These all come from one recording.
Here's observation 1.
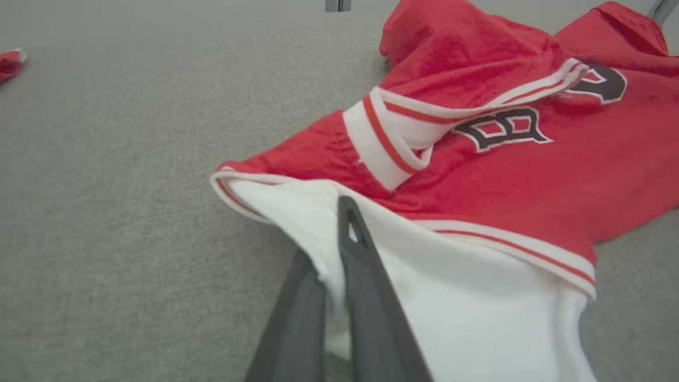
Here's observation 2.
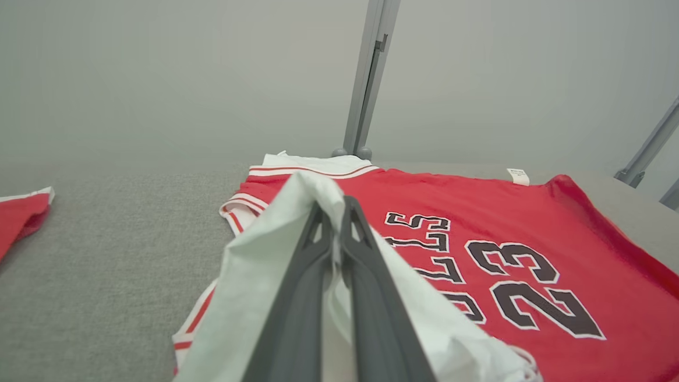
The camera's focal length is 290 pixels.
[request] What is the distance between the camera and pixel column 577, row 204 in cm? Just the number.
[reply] 34.5
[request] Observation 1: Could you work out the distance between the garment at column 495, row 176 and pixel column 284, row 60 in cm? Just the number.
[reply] 18.3
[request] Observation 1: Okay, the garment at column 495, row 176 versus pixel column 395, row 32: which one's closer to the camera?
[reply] garment at column 495, row 176
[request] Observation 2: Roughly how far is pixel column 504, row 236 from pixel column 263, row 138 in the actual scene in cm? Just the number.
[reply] 52.3
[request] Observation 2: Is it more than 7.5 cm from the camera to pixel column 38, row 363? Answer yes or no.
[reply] Yes.
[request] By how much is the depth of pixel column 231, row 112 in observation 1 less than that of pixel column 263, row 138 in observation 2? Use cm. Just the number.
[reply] 46.0
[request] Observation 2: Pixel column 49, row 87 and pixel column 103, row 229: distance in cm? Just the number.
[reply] 48.7
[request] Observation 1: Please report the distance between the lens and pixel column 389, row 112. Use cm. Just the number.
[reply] 12.5
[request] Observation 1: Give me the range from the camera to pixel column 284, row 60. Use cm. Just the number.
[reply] 23.2
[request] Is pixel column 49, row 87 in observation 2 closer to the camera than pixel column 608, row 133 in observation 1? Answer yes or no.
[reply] No.
